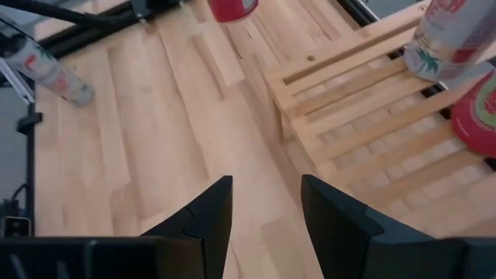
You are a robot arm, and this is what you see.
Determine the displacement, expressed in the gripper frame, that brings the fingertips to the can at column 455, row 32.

The gripper-frame move from the fingertips to the can at column 455, row 32 is 15.4 cm to the right, 6.7 cm up and 11.6 cm forward.

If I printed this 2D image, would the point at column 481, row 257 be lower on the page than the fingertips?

Yes.

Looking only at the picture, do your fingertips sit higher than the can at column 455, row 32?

No.

